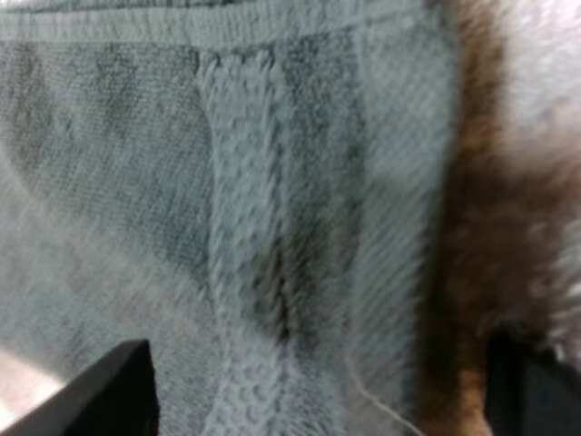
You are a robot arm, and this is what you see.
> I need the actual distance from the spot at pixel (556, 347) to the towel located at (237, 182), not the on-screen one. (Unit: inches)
About 3.4 inches.
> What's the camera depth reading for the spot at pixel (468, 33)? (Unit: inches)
About 3.9 inches.
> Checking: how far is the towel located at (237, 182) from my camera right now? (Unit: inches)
About 5.9 inches.
